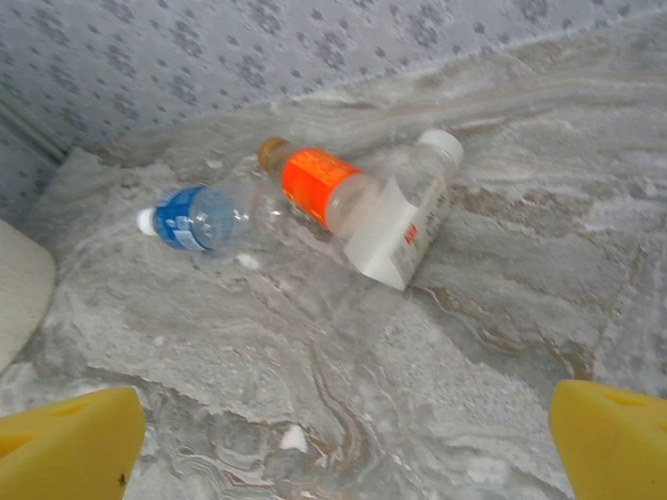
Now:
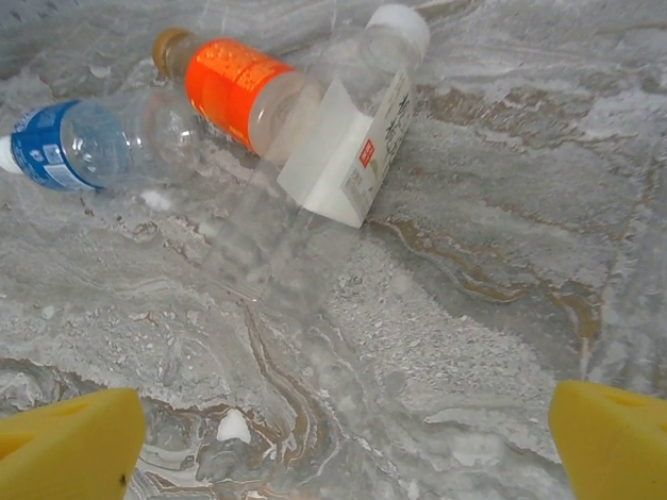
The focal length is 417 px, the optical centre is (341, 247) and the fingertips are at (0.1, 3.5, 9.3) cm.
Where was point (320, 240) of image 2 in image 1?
[372, 298]
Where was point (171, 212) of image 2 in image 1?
[259, 270]
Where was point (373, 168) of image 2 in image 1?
[415, 245]
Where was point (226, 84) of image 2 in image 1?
[311, 180]
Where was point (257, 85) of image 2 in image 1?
[335, 182]
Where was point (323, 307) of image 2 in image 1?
[371, 350]
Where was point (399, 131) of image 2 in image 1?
[437, 219]
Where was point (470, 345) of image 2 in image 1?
[486, 386]
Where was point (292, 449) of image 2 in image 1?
[339, 459]
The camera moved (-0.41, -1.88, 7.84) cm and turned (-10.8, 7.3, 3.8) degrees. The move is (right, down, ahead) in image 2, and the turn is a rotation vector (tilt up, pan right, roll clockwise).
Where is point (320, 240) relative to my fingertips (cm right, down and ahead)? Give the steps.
In image 1: (372, 298)
Lens distortion: small
With the camera's turn undone = (372, 298) rotated by (10.8, -7.3, -3.8) degrees = (319, 219)
Disparity in y = 219 - 240 = -21 px
Pixels from centre = 219 - 247 = -28 px
Depth = (focal length * move down - pixels from centre * move ahead) / disparity = (417 * (-1.88) - (-28) * 7.84) / (-21) = (-783.96 - (-219.52)) / (-21) = -564.44 / (-21) = 26.9 cm
Right of the camera = (x - centre x) * depth / focal length = (320 - 341) * 26.9 / 417 = -1.4 cm
Down from the camera = (y - centre y) * depth / focal length = (240 - 247) * 26.9 / 417 = -0.5 cm
From the fingertips = (right, down, depth) - fingertips = (-1.4, -0.5, 26.9) - (0.1, 3.5, 9.3) = (-1.5, -4.0, 17.6) cm
Would the fingertips close on that exact spot? no
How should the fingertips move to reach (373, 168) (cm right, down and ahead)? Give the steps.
In image 1: (415, 245)
Lens distortion: small
With the camera's turn undone = (415, 245) rotated by (10.8, -7.3, -3.8) degrees = (359, 163)
Disparity in x = 359 - 373 = -14 px
Pixels from centre = 359 - 341 = 18 px
Depth = (focal length * move right - pixels from centre * move ahead) / disparity = (417 * (-0.41) - 18 * 7.84) / (-14) = (-170.97 - 141.12) / (-14) = -312.09 / (-14) = 22.3 cm
Right of the camera = (x - centre x) * depth / focal length = (373 - 341) * 22.3 / 417 = 1.7 cm
Down from the camera = (y - centre y) * depth / focal length = (168 - 247) * 22.3 / 417 = -4.2 cm
From the fingertips = (right, down, depth) - fingertips = (1.7, -4.2, 22.3) - (0.1, 3.5, 9.3) = (1.6, -7.7, 13.0) cm
Would the fingertips close on that exact spot? no
